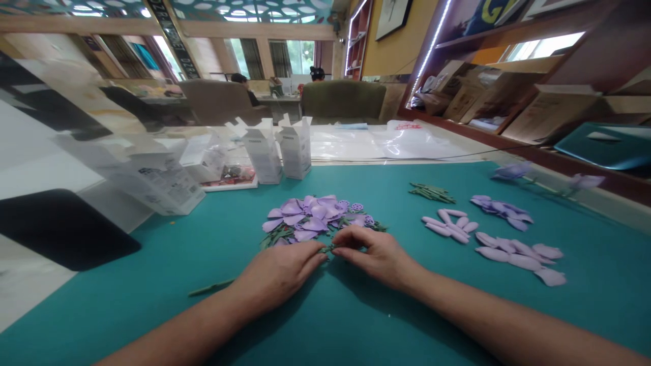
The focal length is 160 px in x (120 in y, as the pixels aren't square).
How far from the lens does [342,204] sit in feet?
1.279

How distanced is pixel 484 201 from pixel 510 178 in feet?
0.685

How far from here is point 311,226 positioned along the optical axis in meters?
0.329

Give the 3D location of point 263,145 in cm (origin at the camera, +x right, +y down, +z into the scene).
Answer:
(-14.3, -11.9, 37.5)

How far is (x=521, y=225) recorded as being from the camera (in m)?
0.352

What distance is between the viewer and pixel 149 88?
3357 millimetres

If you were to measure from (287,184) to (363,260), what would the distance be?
13.82 inches

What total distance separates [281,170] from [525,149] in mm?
863

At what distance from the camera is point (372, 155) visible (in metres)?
0.690

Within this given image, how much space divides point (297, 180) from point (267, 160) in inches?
5.10

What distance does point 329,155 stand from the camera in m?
0.672

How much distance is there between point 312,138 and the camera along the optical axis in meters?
0.850

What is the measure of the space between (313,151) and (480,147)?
712 millimetres

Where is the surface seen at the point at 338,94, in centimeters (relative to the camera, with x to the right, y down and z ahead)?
(11.2, -97.1, 131.5)

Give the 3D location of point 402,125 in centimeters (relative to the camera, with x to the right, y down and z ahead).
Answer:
(47.3, -46.9, 97.2)

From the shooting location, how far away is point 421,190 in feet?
1.454

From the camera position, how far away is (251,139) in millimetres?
360

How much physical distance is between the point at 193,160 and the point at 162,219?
197mm
